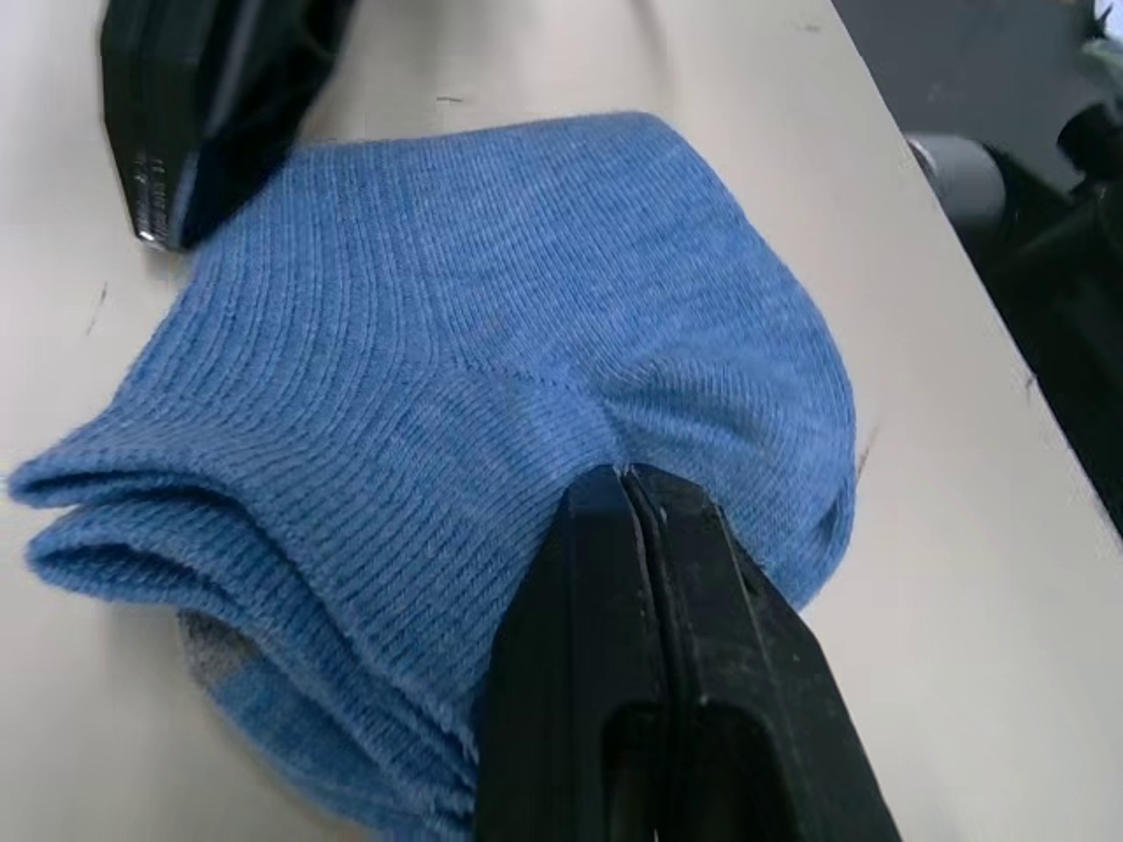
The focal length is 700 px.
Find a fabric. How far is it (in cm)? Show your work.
Position in the image: (443, 325)
Endpoints: (222, 707), (730, 198)
Apparent size = √((730 - 222)² + (707 - 198)²) = 719 px
Physical size ≈ 11.8 cm
Depth = focal length × physical size / apparent size = 700 × 11.8 / 719 = 11.5 cm
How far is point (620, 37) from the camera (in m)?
0.180
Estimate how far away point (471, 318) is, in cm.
11.1
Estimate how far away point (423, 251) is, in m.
0.117
